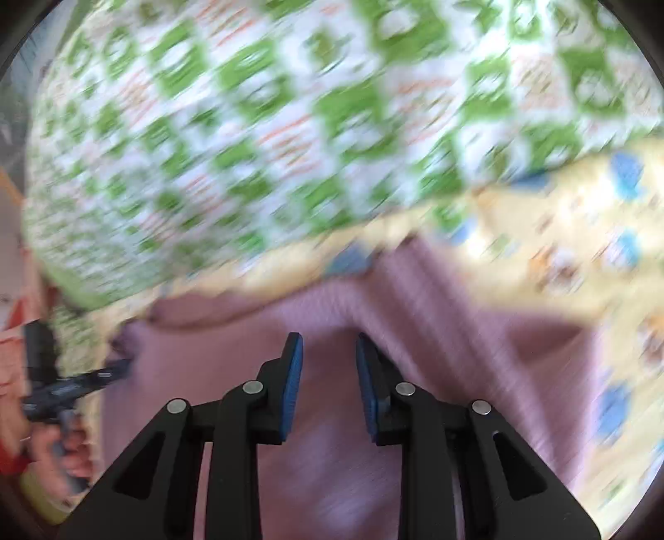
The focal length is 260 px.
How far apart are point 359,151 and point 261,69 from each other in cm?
7.6

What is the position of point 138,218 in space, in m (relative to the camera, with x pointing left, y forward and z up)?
(0.196, 0.204, 0.057)

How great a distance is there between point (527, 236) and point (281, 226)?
17.3cm

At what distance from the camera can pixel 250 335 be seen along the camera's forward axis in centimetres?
15.2

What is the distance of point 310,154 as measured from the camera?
144 mm

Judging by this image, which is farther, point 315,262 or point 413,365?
point 315,262

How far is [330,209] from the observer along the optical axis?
17.7cm

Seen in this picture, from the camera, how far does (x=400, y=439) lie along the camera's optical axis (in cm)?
6.5

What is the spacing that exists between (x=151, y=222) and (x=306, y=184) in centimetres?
17.1

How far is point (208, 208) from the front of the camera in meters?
0.19

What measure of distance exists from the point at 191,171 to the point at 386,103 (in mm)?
142

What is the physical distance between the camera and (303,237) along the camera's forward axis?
19.6 cm

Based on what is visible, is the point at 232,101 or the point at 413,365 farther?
the point at 232,101

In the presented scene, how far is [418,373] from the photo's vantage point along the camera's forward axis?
0.295 ft

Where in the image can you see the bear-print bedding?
(581, 232)

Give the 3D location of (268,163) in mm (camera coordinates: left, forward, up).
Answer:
(40, 153, 72)

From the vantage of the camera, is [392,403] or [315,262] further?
[315,262]

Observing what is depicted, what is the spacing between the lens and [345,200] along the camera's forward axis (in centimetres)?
16.8

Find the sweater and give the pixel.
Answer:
(436,315)
